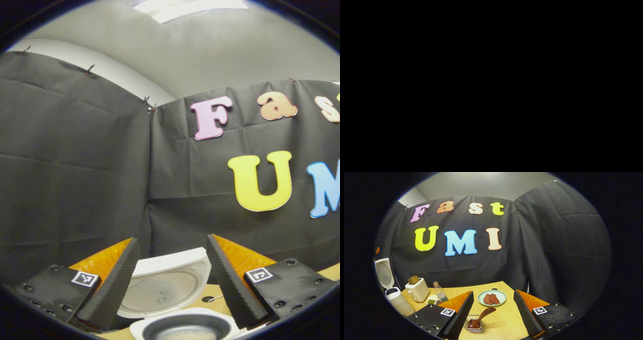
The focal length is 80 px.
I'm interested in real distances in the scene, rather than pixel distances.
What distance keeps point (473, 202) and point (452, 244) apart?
72.5cm

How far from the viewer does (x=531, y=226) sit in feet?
2.747

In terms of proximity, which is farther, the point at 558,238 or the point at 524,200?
the point at 524,200

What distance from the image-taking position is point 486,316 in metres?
0.320

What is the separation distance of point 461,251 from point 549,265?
36.52 inches

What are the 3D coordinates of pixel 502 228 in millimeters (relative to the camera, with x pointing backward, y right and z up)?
(-974, 118, 402)

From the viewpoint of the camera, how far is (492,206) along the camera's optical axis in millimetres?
951

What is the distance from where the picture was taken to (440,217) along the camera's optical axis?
70.7 centimetres

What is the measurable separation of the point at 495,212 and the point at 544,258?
2.939ft

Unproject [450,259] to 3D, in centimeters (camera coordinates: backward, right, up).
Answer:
(-77.7, -45.0, -3.5)

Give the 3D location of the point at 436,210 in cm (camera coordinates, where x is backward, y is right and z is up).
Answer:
(-66.7, -72.3, 67.7)

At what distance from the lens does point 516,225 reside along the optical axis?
3.155 ft

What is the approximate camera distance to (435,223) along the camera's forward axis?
2.266 ft

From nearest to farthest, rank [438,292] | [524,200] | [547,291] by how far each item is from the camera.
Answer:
[438,292] → [547,291] → [524,200]

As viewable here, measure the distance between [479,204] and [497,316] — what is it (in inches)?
52.85

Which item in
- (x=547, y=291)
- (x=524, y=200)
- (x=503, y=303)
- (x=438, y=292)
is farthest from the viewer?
(x=524, y=200)

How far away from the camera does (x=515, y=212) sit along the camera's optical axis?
100.1 centimetres

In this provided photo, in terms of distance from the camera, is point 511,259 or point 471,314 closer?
point 471,314

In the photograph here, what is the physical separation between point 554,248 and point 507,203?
102.0 centimetres

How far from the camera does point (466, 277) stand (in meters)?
0.821

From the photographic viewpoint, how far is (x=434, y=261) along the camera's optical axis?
28.00 inches

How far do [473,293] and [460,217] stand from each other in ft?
3.060
